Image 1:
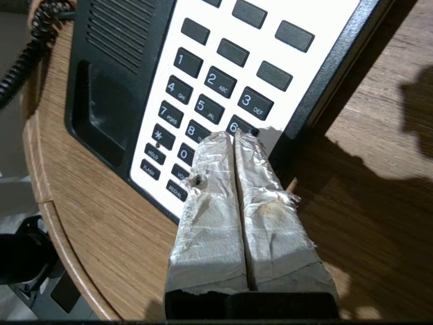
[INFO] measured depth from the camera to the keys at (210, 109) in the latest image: 15.3 centimetres
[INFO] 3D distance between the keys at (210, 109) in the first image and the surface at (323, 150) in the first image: 6.7 centimetres
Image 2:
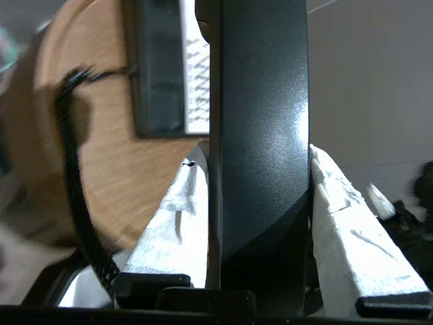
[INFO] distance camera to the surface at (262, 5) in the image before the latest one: 12.8 centimetres
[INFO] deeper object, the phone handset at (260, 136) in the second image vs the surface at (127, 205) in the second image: the surface at (127, 205) in the second image
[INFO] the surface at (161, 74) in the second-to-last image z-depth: 16.2 centimetres
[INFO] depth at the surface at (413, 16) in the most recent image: 74.0 centimetres
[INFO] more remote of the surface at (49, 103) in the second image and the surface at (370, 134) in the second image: the surface at (370, 134) in the second image
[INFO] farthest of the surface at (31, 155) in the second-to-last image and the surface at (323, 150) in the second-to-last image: the surface at (31, 155) in the second-to-last image
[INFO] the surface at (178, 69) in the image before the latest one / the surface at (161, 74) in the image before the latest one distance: 1.1 centimetres
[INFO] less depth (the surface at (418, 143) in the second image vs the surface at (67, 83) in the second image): the surface at (67, 83) in the second image
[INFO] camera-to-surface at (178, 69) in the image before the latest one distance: 15.6 centimetres
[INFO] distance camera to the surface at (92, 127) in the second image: 34.6 centimetres
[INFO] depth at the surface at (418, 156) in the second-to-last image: 15.2 centimetres
